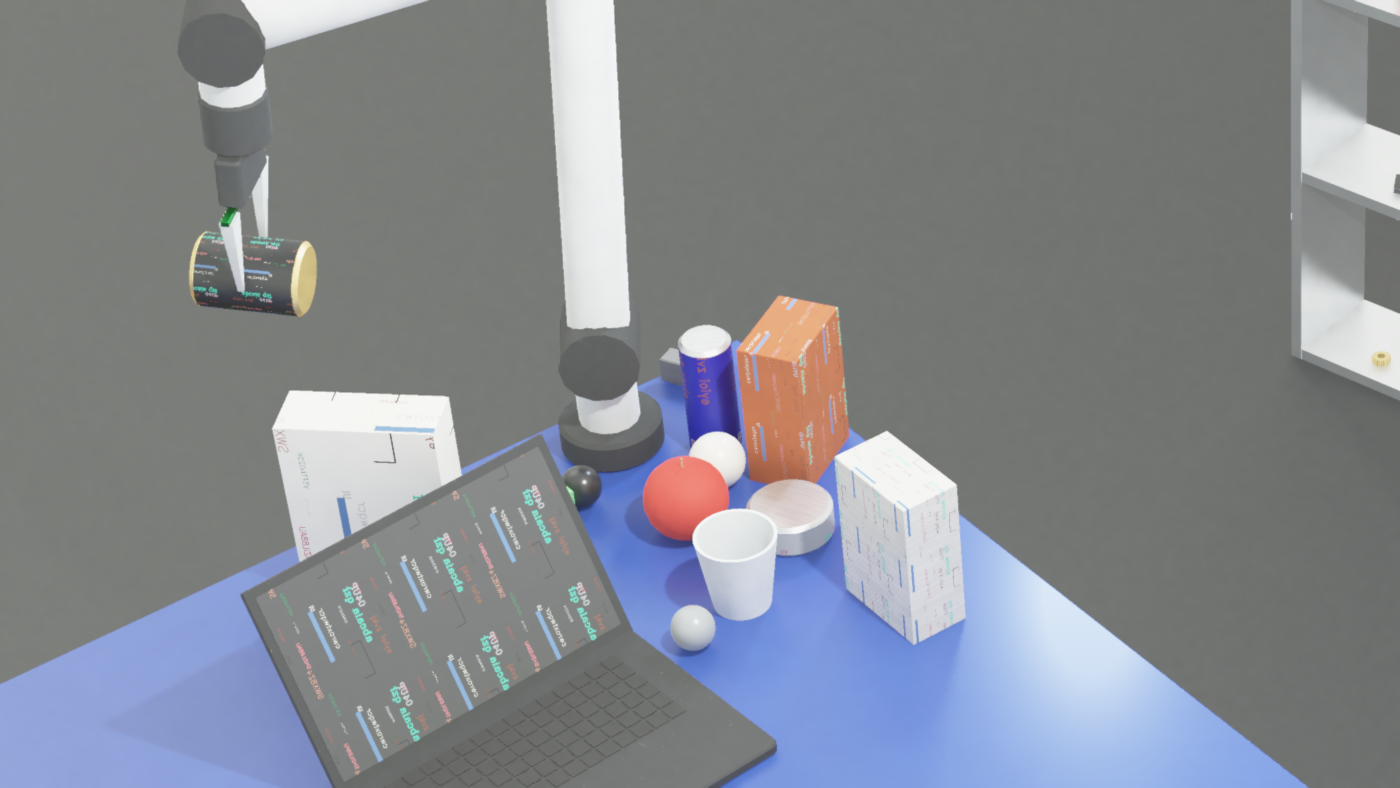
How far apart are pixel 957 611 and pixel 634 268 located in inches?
86.43

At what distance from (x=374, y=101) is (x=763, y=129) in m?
0.666

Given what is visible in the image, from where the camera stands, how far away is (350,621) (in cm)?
337.0

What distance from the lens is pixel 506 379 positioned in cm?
540.7

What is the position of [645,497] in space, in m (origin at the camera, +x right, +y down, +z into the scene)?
(-0.053, 0.101, 3.602)

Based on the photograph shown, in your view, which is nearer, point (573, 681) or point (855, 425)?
point (573, 681)

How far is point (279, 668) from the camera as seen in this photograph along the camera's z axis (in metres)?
3.335

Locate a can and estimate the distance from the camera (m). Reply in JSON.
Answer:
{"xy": [796, 515], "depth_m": 3.583}

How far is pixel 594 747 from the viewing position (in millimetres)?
3372

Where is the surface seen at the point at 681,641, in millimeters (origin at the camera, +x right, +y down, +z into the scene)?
(-17, 233, 3468)

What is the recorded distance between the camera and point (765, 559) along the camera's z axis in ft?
11.402

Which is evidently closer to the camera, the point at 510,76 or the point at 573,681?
the point at 573,681

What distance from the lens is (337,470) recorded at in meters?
3.520

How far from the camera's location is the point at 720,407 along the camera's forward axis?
12.092 feet

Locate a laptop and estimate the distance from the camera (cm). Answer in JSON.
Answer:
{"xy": [488, 651], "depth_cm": 343.2}

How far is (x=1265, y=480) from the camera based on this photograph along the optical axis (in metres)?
5.046

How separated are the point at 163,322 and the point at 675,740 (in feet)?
7.927

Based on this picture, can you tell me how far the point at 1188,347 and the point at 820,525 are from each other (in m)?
1.841
